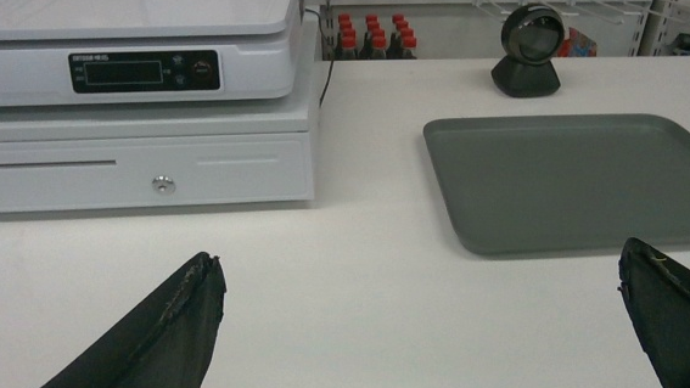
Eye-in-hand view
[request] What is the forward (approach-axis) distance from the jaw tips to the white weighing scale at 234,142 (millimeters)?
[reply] 336 millimeters
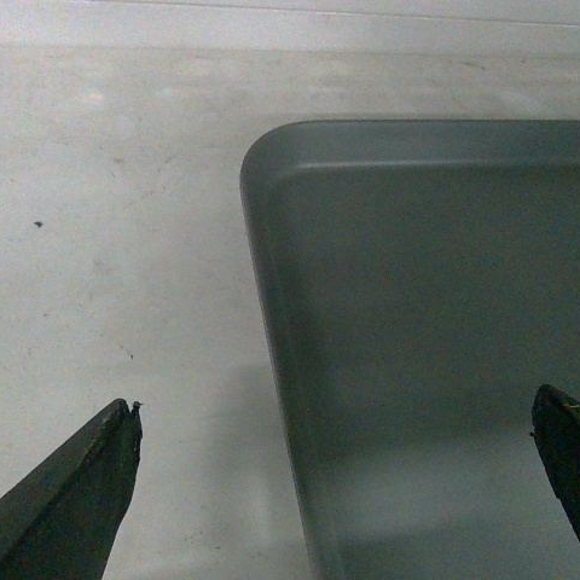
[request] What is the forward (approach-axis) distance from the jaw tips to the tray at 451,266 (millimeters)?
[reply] 80 millimeters
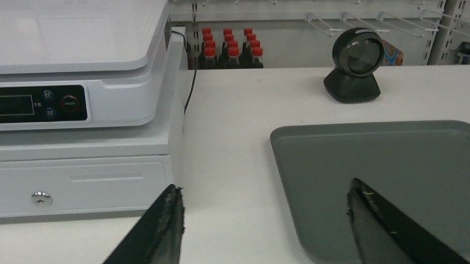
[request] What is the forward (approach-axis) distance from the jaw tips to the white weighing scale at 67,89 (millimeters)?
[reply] 226 millimeters
